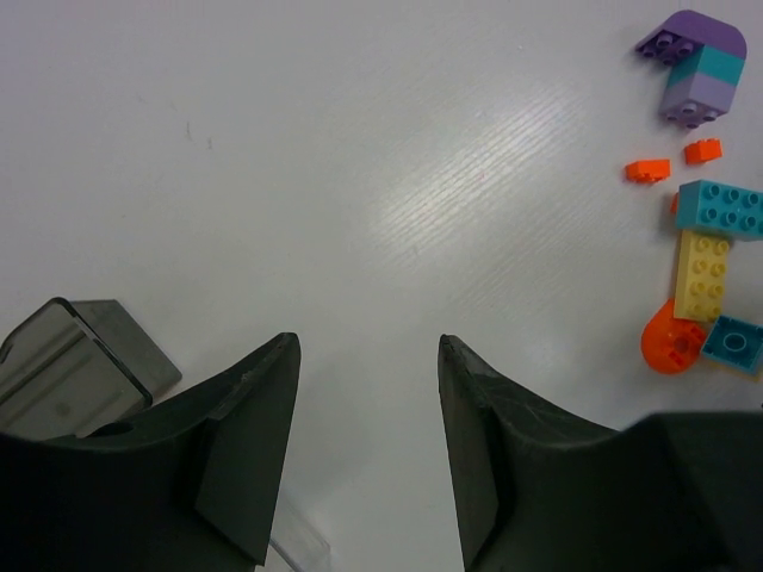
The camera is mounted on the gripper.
Input: I'm curious how wide the yellow brick @ 700,288 is. Report lengths in centimeters. No need to be exact. Return JSON.
Output: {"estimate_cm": 3}
Input: Exceeds 3cm in width: the curved orange lego @ 671,340? Return JSON.
Output: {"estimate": true}
Input: Let's figure out how wide the purple-teal lego @ 698,100 is. Report lengths in centimeters. No need to be exact. Return JSON.
Output: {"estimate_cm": 4}
Input: how long the yellow brick @ 700,288 in real life
Report lengths in centimeters. No need to be exact. Return JSON.
Output: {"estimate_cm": 6}
